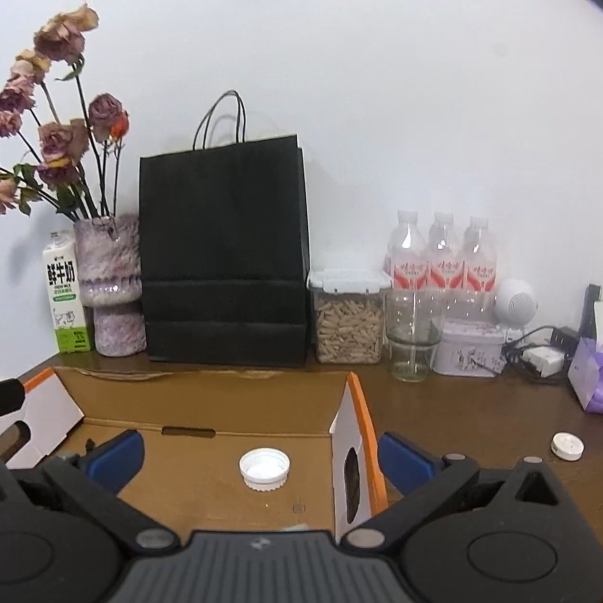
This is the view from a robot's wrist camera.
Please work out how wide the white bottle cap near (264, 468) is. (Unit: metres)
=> 0.041 metres, roughly.
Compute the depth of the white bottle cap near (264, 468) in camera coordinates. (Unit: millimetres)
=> Roughly 285 millimetres.
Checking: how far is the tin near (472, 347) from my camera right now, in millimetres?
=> It's 442 millimetres away.
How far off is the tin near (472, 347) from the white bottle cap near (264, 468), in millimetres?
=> 347 millimetres or so.
